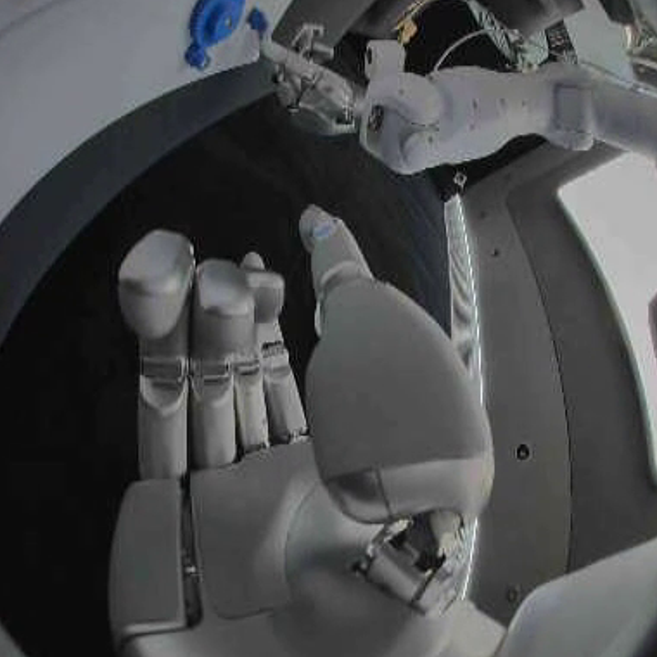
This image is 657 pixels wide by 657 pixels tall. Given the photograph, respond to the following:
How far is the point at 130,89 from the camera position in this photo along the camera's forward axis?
0.348 feet

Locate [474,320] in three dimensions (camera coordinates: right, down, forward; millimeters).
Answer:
(1152, -32, 1648)

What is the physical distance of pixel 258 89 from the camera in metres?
0.36

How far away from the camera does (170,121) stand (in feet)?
0.66

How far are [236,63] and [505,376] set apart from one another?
176.9 cm

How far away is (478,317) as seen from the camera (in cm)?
164.0

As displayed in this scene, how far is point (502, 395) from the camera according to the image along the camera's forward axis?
1271 mm

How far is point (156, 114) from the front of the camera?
0.552ft

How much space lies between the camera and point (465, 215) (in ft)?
7.27

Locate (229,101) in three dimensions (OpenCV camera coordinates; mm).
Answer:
(-165, -310, 296)

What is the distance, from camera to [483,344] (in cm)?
151.2

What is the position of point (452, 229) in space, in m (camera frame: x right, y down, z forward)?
(1.385, -0.854, 2.298)

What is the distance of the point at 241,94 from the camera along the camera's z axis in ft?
1.03
